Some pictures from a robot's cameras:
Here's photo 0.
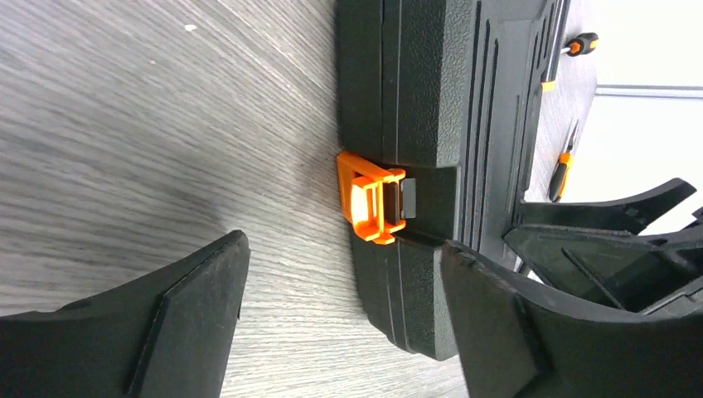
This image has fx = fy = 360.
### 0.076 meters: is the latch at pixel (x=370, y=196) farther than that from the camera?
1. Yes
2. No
1. Yes

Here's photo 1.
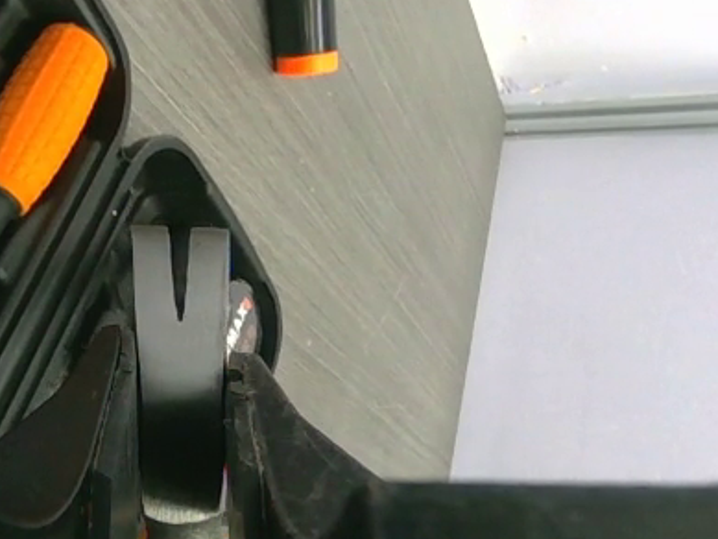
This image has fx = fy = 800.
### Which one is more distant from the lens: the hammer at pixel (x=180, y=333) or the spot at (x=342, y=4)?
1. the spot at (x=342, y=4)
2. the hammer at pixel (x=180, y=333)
1. the spot at (x=342, y=4)

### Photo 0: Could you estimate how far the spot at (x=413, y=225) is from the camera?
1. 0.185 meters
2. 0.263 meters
1. 0.185 meters

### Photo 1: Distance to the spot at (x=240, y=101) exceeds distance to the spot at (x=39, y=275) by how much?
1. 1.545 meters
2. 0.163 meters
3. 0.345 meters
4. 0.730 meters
2. 0.163 meters

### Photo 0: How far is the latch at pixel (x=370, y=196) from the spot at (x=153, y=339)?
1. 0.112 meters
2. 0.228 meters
1. 0.112 meters

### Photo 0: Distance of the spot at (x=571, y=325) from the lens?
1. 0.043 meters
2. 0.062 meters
2. 0.062 meters

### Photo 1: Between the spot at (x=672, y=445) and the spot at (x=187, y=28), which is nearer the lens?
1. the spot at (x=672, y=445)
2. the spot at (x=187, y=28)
2. the spot at (x=187, y=28)

